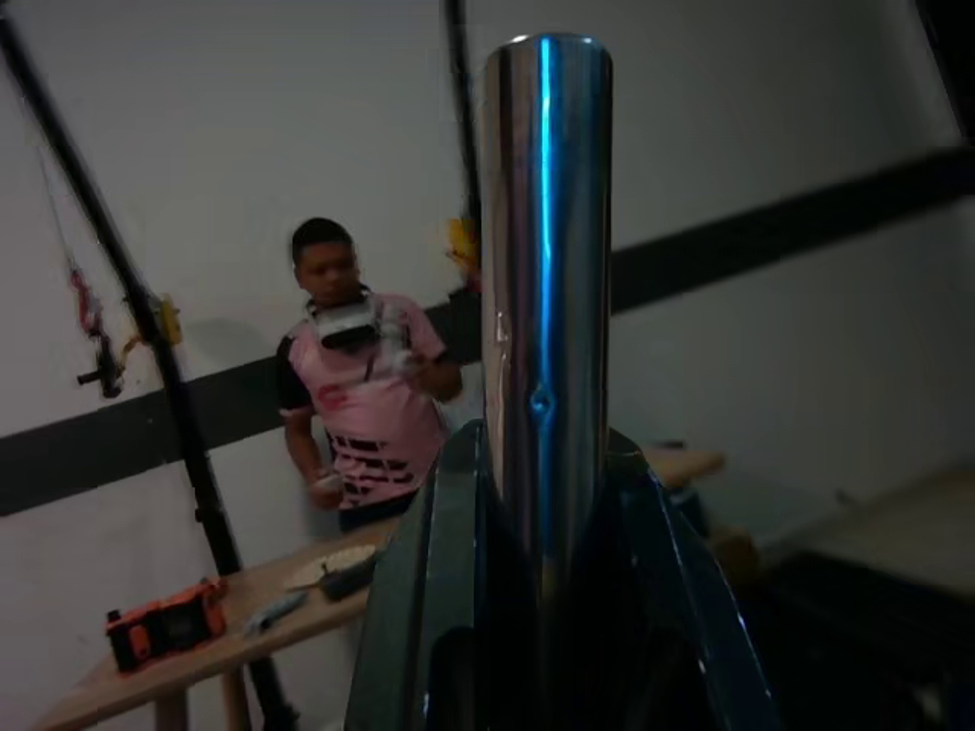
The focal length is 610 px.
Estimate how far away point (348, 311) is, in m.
1.432
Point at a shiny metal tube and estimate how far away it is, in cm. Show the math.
Location: (550, 82)
Edges: (540, 587), (548, 35)
Size in the image = sqrt((548 - 540)^2 + (587 - 35)^2) = 552 px
Real size: about 6.8 cm
Depth = focal length * real size / size in the image = 610 * 6.8 / 552 = 7.5 cm
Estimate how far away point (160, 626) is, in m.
0.936
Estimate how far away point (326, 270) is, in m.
1.394
